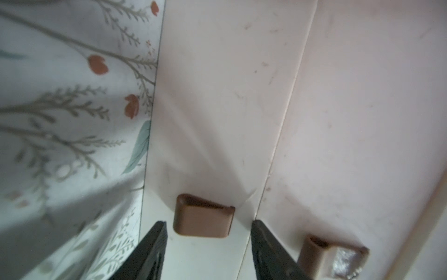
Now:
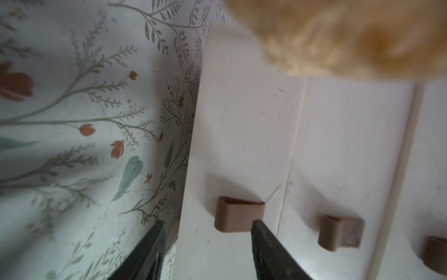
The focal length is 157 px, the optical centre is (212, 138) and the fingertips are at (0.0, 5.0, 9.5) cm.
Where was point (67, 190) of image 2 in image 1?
[70, 149]
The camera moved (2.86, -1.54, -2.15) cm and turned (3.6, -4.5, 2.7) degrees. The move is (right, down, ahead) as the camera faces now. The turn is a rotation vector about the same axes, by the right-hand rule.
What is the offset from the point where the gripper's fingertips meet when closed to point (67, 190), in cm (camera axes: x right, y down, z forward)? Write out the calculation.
Same point in image 1: (70, 149)
Lens distortion: small, but non-square pixels can throw off triangulation
Depth by eye ~ 7.9 cm
Right of the camera = (x - centre x) * depth / focal length = (67 - 212) * 7.9 / 157 = -7.3 cm
Down from the camera = (y - centre y) * depth / focal length = (190 - 138) * 7.9 / 157 = 2.6 cm
Offset = (right, down, depth) - fingertips = (-7.3, 2.6, 7.9) - (0.0, 5.0, 9.5) = (-7.3, -2.4, -1.6) cm
Between the fingers? no
